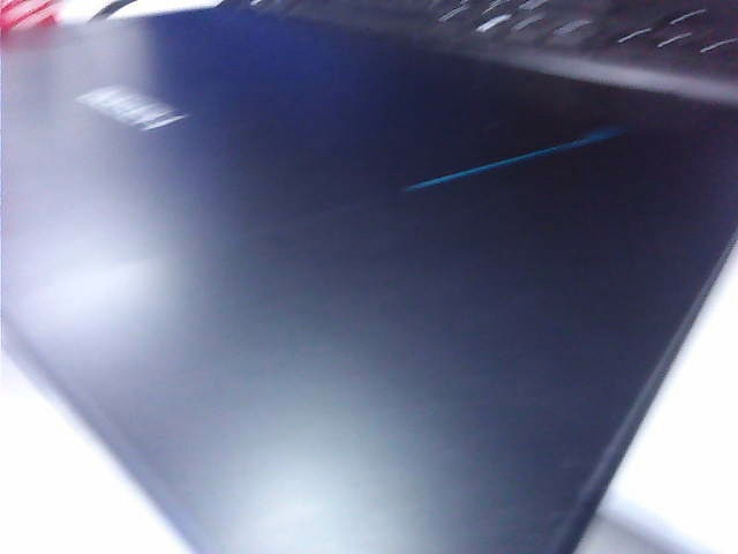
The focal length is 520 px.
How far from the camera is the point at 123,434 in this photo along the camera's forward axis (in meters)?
0.159

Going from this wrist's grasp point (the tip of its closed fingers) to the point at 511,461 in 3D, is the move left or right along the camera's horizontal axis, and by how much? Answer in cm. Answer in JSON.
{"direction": "right", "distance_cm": 4.4}

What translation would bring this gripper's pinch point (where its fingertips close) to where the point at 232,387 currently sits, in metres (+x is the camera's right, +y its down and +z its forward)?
(-0.036, -0.002, 0.068)

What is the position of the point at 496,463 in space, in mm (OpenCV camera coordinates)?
(31, 49, 137)

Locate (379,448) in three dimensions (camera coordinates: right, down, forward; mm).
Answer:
(1, 47, 144)

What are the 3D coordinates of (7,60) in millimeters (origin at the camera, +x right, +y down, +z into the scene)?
(-260, -152, 369)

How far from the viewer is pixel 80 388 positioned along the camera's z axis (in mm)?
172

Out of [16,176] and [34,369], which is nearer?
[34,369]

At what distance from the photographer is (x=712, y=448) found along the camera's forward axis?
0.142m

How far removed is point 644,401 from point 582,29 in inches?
8.49

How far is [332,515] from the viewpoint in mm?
82

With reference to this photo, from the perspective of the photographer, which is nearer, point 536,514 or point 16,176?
point 536,514

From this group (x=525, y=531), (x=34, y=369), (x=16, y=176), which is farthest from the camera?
(x=16, y=176)

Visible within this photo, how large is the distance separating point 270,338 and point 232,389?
2.1cm

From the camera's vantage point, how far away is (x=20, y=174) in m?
0.272

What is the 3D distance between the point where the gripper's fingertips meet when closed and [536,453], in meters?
0.066

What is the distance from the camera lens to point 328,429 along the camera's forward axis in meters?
0.149

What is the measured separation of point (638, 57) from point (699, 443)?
0.197 metres

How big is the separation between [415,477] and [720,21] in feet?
0.874

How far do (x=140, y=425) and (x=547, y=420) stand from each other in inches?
4.71

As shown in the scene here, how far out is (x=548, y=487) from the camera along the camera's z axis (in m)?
0.131

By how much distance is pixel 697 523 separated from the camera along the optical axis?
131mm

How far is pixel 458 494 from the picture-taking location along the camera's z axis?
0.132 meters

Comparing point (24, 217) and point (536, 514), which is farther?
point (24, 217)

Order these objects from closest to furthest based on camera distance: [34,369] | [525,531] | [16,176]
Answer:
1. [525,531]
2. [34,369]
3. [16,176]
